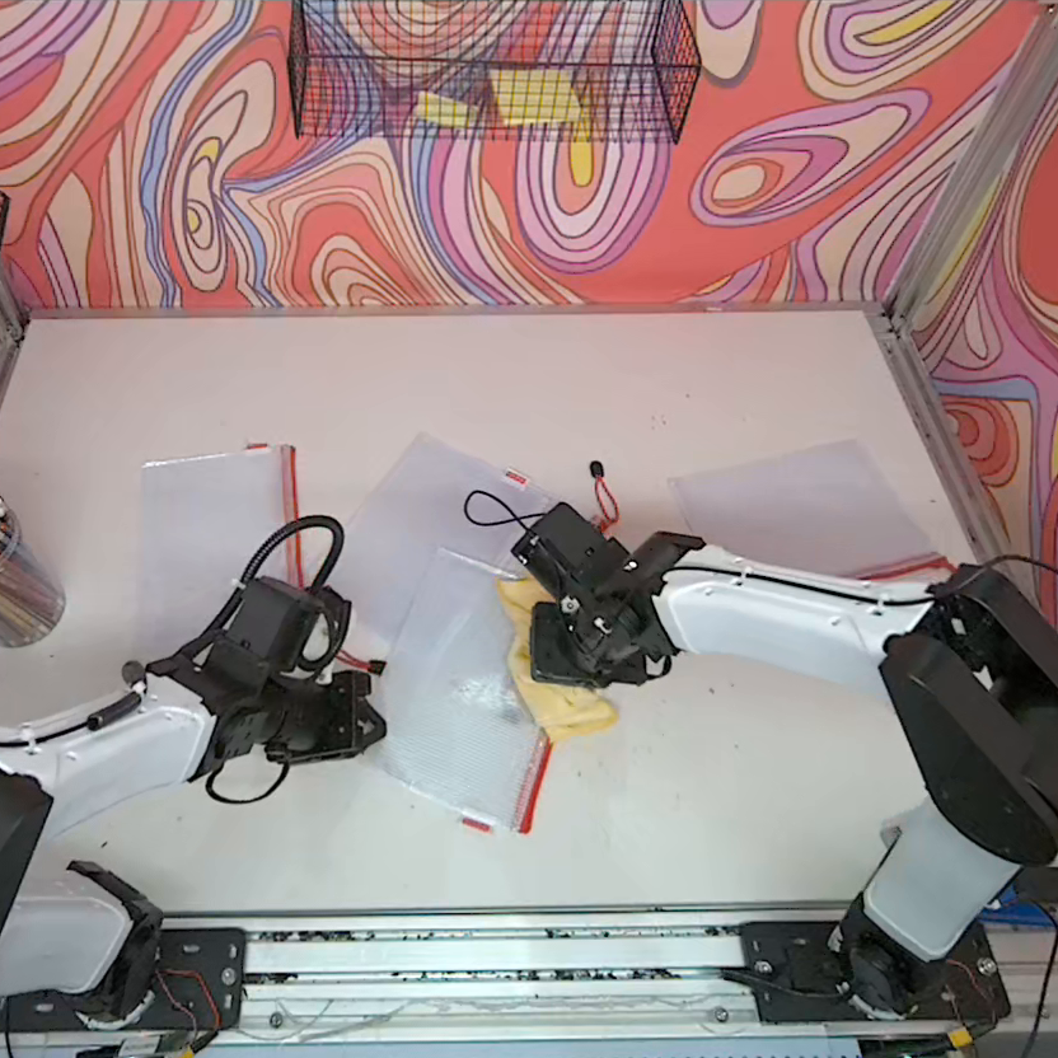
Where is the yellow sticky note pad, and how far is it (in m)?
(525, 93), 0.915 m
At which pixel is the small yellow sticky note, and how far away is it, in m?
(449, 109), 0.839 m
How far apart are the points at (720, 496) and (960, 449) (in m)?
0.340
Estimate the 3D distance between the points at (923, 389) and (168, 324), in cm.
100.3
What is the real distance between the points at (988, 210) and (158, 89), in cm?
97.0
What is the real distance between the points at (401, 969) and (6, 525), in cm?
50.6
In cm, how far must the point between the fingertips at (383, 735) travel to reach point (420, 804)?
6.8
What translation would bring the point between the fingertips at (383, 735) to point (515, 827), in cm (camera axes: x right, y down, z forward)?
11.8, 6.5, -4.4
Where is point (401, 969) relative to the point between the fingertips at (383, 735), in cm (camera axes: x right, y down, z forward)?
1.8, 15.5, -10.3
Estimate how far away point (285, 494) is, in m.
1.047
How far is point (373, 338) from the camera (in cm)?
124.8
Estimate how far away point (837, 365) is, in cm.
119.3
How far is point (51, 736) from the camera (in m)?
0.516
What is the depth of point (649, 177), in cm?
112.4
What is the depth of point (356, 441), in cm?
109.5
